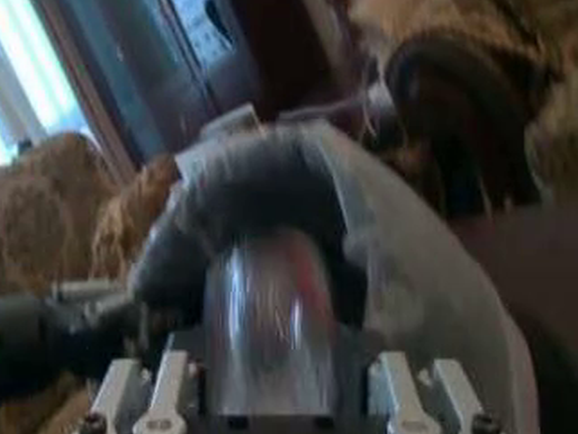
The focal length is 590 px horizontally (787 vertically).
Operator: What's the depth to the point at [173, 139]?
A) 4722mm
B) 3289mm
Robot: B) 3289mm
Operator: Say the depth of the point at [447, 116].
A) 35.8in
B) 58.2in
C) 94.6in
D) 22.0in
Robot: B) 58.2in
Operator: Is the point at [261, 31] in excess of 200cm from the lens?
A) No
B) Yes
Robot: B) Yes
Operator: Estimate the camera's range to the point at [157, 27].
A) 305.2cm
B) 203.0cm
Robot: A) 305.2cm
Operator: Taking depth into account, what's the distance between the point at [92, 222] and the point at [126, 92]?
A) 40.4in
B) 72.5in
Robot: B) 72.5in
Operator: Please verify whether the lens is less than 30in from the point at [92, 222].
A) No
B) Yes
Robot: A) No
